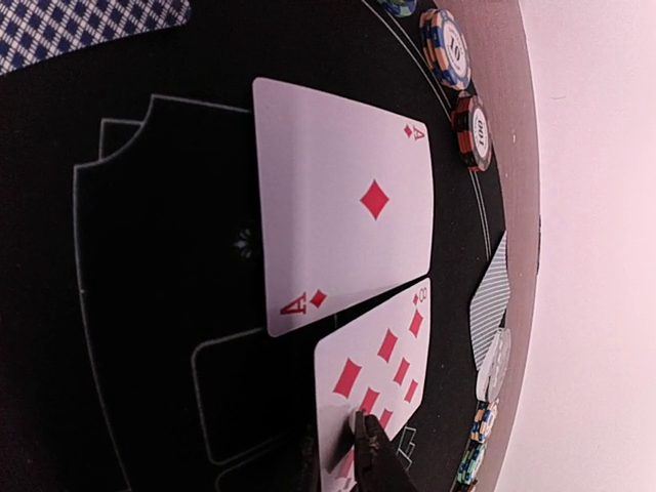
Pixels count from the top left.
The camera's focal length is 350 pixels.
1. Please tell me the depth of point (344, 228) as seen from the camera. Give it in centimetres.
About 9.8 centimetres.
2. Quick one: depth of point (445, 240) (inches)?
About 6.1 inches.
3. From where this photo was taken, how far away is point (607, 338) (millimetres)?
About 376 millimetres.
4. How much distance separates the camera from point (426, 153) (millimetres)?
About 135 millimetres.
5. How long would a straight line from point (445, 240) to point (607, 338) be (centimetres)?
About 42.8 centimetres.
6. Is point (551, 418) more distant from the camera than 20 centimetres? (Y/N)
Y.
